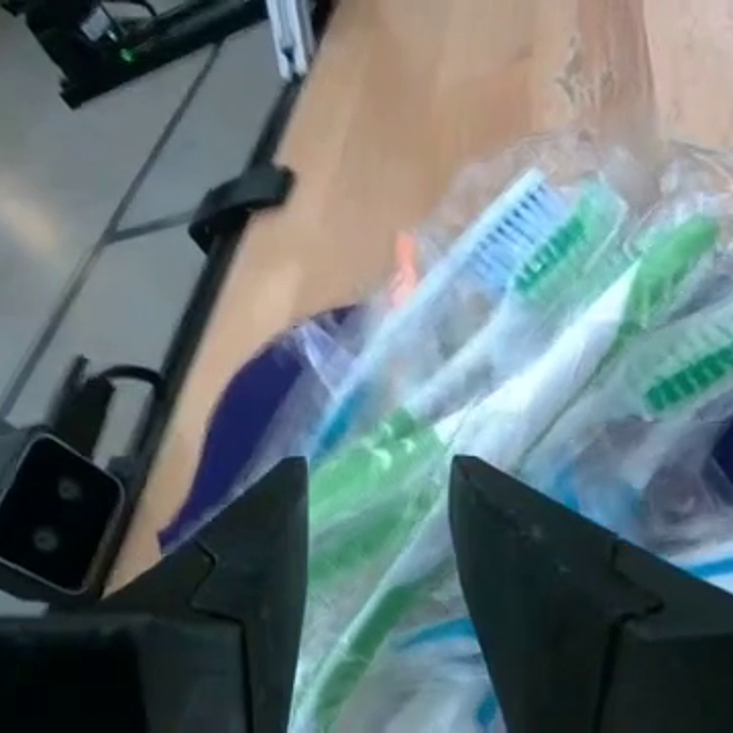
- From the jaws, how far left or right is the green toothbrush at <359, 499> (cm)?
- 0.1cm to the left
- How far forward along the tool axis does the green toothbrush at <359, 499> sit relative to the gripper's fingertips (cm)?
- approx. 2.1cm
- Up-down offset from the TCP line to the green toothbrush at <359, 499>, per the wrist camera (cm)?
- 1.7cm down
